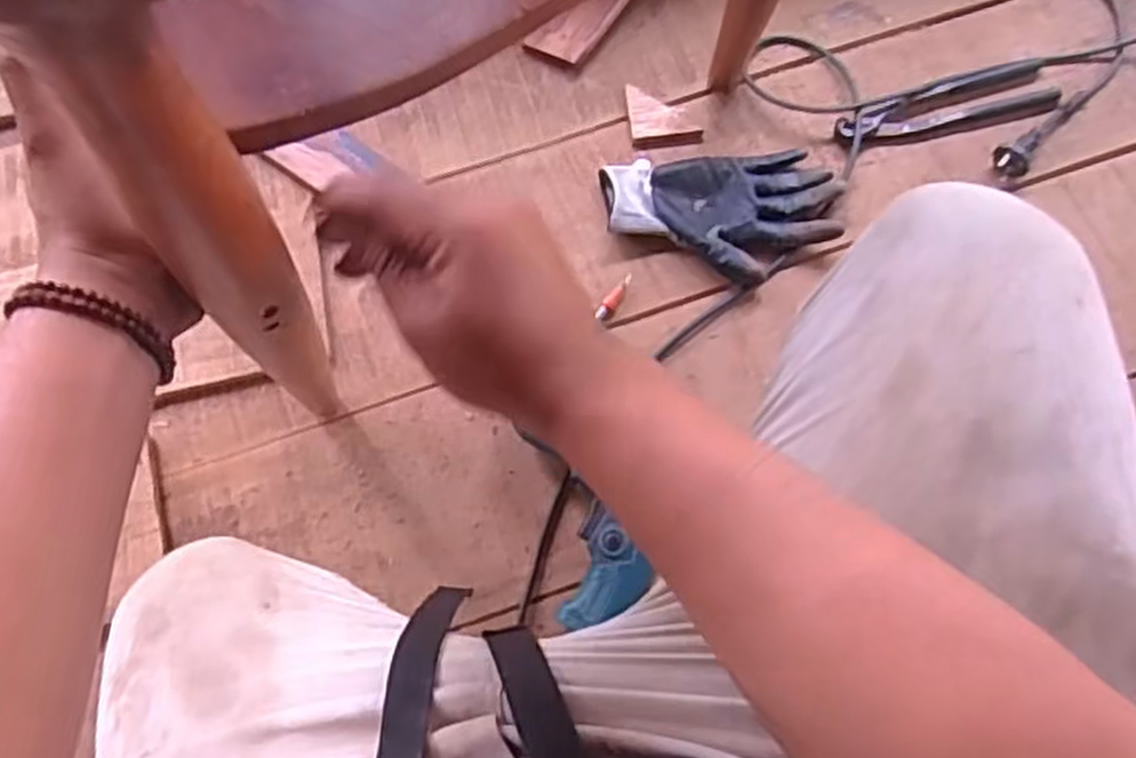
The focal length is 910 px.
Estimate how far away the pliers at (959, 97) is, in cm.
86.9
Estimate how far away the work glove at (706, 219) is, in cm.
82.1
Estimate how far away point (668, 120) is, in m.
0.873
